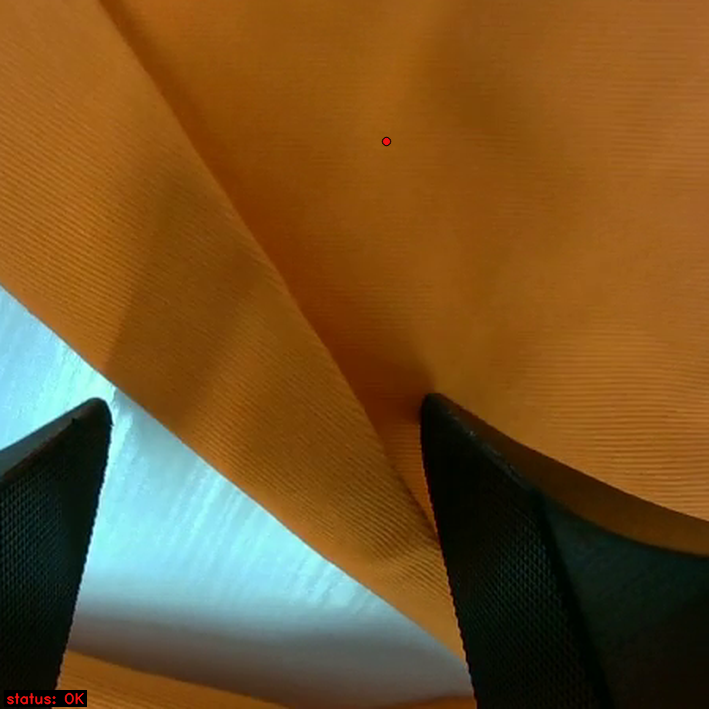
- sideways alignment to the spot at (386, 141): right: 2.8 centimetres
